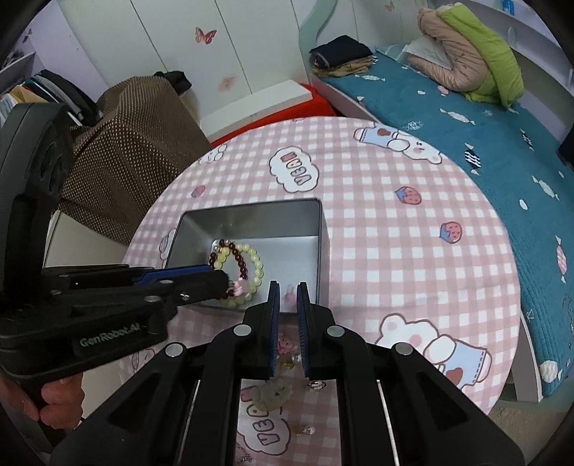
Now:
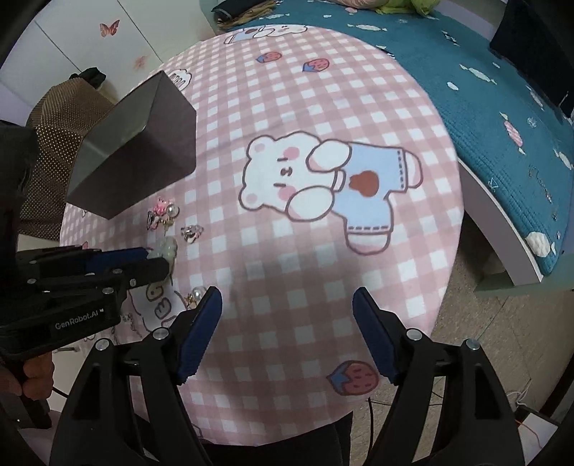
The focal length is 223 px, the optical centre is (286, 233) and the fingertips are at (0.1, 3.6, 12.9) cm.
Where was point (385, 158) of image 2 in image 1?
[473, 358]
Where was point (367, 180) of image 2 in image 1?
[456, 374]
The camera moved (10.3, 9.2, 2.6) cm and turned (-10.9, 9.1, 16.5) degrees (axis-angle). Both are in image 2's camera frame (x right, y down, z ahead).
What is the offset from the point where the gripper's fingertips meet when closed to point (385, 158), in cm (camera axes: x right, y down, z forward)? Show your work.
Match in image 1: (473, 358)
Lens distortion: too large to triangulate
Depth by eye: about 14.3 cm
Right of the camera: about 7.2 cm
Down from the camera: about -5.4 cm
Offset = (right, down, depth) - fingertips = (7.2, -5.4, 14.3) - (0.1, 3.6, 12.9) = (7.1, -9.0, 1.4) cm
Between the fingers? no
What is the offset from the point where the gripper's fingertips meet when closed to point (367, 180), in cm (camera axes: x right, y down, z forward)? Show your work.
Match in image 1: (456, 374)
Lens distortion: too large to triangulate
Depth by eye: about 14.2 cm
Right of the camera: about 5.5 cm
Down from the camera: about -3.6 cm
Offset = (right, down, depth) - fingertips = (5.5, -3.6, 14.2) - (0.1, 3.6, 12.9) = (5.4, -7.2, 1.3) cm
Between the fingers? no
